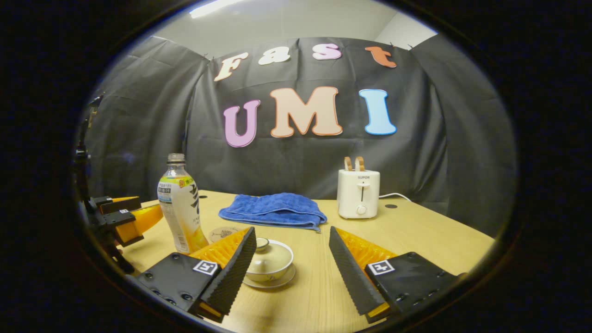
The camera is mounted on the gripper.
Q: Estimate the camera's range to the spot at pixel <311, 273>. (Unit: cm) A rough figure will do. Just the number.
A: 19
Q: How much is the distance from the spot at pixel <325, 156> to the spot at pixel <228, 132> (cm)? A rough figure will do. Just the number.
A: 62
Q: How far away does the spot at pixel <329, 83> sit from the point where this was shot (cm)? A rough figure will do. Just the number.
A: 71
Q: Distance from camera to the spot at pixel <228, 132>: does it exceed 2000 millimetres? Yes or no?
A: No
